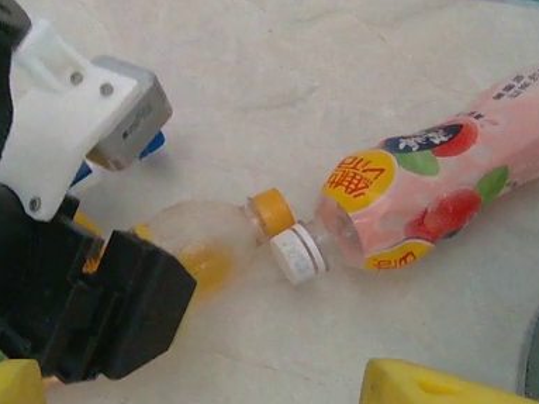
> Give the pixel coordinates of a pink bottle.
(459, 172)
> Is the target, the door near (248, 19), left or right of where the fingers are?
No door in this image
